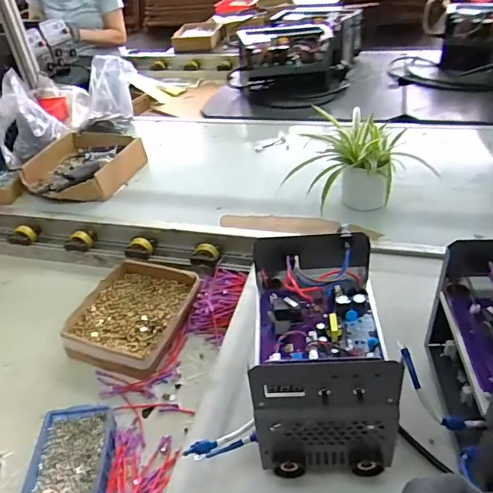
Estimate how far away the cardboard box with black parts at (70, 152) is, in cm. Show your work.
Edge pixels: (22, 165), (146, 165)
Actual size ≈ 31.1 cm
Apparent size = 146 - 22 = 124 px
Focal length ≈ 470 px
Depth = focal length × actual size / apparent size = 470 × 31.1 / 124 = 117.9 cm
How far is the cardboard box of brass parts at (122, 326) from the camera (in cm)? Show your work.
Edge pixels: (159, 264), (98, 368)
Actual size ≈ 22.3 cm
Apparent size = √((159 - 98)² + (368 - 264)²) = 121 px
Depth = focal length × actual size / apparent size = 470 × 22.3 / 121 = 86.6 cm
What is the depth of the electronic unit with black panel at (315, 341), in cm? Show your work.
Edge pixels: (324, 234), (324, 469)
Actual size ≈ 28.8 cm
Apparent size = 469 - 234 = 235 px
Depth = focal length × actual size / apparent size = 470 × 28.8 / 235 = 57.6 cm
